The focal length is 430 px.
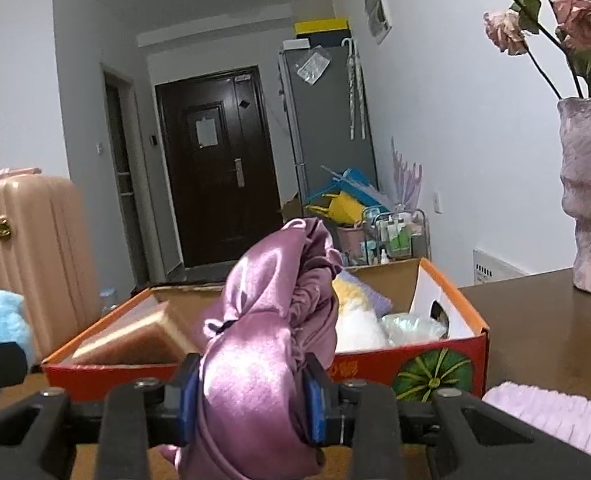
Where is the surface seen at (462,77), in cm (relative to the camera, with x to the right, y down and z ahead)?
(55.5, -53.2, 128.9)

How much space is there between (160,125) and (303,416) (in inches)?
189.04

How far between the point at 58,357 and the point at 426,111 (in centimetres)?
172.4

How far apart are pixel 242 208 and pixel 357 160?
201.0cm

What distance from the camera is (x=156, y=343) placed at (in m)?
0.265

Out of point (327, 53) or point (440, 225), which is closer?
point (440, 225)

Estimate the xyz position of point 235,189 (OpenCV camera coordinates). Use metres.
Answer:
(-0.637, -0.543, 4.628)

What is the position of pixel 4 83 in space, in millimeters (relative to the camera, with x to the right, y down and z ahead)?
(-1902, -1082, 2291)

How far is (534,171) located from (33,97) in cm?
274.3

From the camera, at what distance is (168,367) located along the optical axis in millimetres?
265

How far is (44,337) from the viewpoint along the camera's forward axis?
42.3 centimetres

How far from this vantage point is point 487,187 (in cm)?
127.1

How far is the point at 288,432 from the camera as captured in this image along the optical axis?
0.097 meters

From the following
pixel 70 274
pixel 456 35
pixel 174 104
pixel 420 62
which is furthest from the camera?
pixel 174 104

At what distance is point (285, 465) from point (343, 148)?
9.548 feet

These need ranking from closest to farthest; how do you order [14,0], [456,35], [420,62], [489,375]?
[489,375] → [456,35] → [420,62] → [14,0]

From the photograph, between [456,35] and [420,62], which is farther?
[420,62]

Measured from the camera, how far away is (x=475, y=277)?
140.6cm

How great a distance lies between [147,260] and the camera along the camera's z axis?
3.884 metres

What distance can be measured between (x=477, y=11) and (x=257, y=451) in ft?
4.278

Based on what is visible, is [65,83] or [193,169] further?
[193,169]

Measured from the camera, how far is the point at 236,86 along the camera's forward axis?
4.466 m

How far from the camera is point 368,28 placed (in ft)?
7.645
